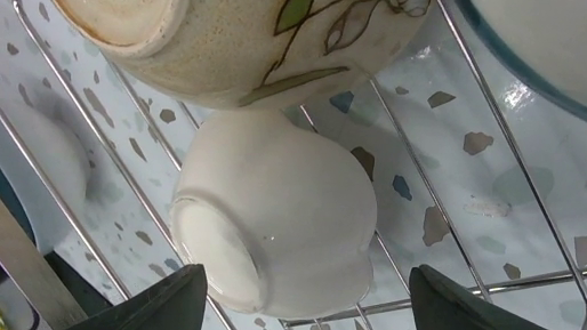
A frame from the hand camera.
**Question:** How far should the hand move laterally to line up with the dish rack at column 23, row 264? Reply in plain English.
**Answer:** Close to 11.5 cm to the left.

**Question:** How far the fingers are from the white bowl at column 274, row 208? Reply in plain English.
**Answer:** 2.3 cm in a straight line.

